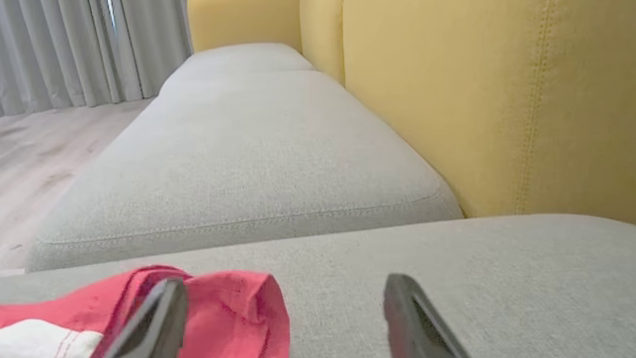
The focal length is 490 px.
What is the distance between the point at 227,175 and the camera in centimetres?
64.5

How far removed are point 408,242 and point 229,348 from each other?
217 millimetres

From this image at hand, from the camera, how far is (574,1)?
1.663ft

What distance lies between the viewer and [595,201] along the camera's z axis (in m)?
0.569

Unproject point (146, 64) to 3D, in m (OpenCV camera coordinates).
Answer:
(-1.190, -0.786, 3.450)

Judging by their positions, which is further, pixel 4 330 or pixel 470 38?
pixel 470 38

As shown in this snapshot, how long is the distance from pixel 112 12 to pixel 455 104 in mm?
3244

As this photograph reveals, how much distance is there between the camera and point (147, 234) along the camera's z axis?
0.564 meters

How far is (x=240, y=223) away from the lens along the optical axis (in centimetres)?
57.6

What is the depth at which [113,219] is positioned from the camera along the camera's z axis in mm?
579

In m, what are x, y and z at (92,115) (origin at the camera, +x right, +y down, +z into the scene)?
(-1.432, -0.405, 3.082)

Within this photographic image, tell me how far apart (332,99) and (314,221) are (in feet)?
1.810

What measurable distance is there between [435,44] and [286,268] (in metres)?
0.505

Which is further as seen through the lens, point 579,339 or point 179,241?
point 179,241

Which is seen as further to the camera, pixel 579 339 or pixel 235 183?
pixel 235 183

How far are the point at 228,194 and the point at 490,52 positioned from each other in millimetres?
343

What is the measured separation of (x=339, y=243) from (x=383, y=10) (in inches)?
30.07

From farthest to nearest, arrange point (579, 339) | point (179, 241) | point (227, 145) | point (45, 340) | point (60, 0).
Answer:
point (60, 0) > point (227, 145) > point (179, 241) > point (579, 339) > point (45, 340)

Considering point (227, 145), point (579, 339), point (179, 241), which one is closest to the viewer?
point (579, 339)

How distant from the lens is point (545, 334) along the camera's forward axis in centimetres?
27.9

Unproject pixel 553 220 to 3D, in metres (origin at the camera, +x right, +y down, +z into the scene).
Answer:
(0.217, 0.039, 0.468)

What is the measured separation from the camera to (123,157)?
772mm

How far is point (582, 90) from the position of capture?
52.9 cm
